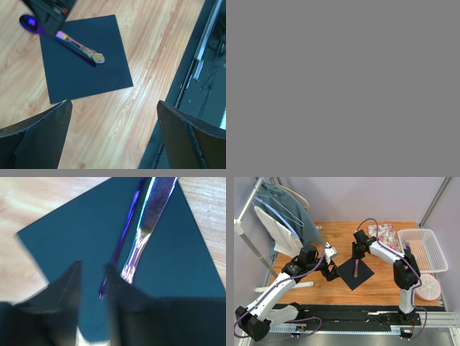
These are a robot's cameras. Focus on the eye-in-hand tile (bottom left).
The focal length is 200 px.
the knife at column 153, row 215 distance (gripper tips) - 84 mm
